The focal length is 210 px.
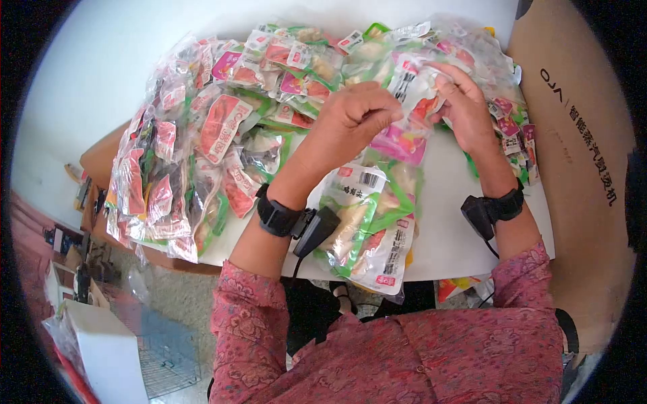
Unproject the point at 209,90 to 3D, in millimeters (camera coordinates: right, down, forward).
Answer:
(-255, -244, 351)

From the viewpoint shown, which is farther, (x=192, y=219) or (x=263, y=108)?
(x=263, y=108)

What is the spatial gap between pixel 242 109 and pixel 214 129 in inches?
2.58

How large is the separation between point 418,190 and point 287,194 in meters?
0.179

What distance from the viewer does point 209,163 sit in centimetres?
33.8

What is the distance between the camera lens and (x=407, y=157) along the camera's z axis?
24.6 cm

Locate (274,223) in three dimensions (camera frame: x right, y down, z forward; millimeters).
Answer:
(-57, 24, 225)

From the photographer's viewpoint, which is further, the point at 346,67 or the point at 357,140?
the point at 346,67

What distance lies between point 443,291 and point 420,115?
2.926 feet

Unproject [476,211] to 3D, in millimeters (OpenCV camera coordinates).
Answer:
(205, 14, 230)

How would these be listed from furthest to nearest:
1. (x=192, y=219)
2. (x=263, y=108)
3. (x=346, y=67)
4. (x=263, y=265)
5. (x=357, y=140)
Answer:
(x=346, y=67) → (x=263, y=108) → (x=192, y=219) → (x=263, y=265) → (x=357, y=140)

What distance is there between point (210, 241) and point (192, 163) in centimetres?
16.0

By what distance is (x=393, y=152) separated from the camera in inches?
9.83

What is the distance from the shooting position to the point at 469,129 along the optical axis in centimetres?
19.2

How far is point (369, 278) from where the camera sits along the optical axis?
9.46 inches

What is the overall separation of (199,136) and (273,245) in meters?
0.272

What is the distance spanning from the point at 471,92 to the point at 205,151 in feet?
1.429

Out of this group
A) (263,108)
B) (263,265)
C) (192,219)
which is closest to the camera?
(263,265)

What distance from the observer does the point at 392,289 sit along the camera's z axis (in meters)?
0.233

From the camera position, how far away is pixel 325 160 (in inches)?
8.08

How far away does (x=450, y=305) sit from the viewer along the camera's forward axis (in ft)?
2.626

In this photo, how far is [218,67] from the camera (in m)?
0.293
